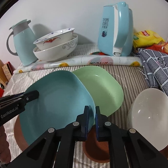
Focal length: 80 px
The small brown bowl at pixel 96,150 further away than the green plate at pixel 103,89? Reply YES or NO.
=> NO.
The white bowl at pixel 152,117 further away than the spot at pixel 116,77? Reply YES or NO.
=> NO.
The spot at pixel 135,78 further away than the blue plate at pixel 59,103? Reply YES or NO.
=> YES.
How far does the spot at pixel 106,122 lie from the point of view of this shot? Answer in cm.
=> 7.5 centimetres.
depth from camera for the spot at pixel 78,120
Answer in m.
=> 0.085 metres.
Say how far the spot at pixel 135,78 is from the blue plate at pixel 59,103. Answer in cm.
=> 22.1 centimetres.
